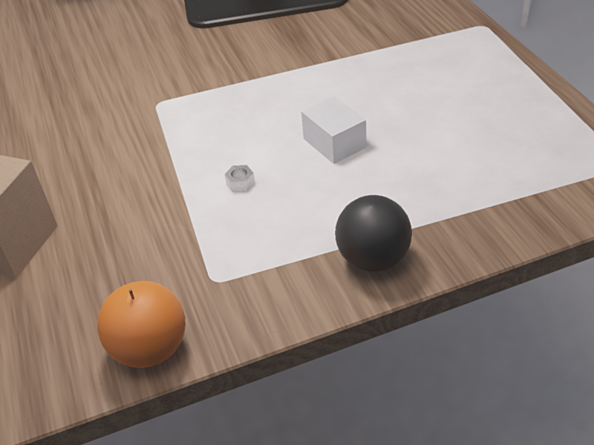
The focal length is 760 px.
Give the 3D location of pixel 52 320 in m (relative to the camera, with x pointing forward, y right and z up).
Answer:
(0.662, -0.212, -0.085)

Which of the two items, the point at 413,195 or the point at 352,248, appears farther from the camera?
the point at 413,195

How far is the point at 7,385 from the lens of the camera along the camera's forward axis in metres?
0.617

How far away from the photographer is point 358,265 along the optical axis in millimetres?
651

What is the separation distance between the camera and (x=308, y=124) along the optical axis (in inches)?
31.20

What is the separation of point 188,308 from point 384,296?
0.170 meters

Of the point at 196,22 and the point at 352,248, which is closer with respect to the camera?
the point at 352,248

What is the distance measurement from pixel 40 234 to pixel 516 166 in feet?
1.538

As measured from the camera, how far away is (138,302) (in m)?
0.586

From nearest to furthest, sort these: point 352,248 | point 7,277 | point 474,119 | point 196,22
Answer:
point 352,248, point 7,277, point 474,119, point 196,22

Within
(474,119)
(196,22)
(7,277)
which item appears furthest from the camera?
(196,22)

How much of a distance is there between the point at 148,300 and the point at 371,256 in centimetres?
18.5

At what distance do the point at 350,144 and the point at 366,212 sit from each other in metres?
0.164

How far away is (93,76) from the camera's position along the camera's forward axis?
3.084 ft

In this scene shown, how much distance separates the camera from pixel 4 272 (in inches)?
27.59

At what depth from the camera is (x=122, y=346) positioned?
58.0cm

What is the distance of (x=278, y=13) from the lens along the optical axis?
1005 millimetres

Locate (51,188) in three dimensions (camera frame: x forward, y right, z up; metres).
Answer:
(0.791, -0.254, 0.035)

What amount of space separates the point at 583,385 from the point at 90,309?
921mm

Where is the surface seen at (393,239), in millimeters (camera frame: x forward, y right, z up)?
(633, 80, -14)

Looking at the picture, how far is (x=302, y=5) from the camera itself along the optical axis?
1.007 m

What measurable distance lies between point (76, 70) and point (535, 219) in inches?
23.05
